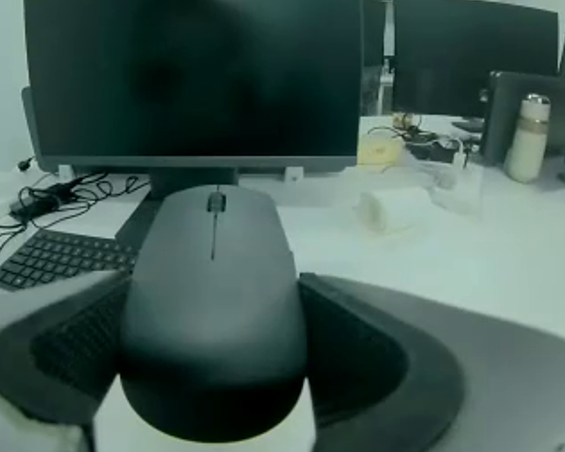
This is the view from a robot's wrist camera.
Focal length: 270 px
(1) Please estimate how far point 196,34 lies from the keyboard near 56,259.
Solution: Approximately 38.1 centimeters.
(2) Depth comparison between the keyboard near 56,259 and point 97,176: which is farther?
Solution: point 97,176
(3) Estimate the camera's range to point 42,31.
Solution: Point 42,31 sits about 23.6 centimeters away.
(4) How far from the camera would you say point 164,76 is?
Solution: Somewhere near 30.5 centimeters.
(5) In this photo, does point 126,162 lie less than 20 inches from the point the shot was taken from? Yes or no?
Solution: Yes.
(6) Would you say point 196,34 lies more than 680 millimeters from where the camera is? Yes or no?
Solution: No.
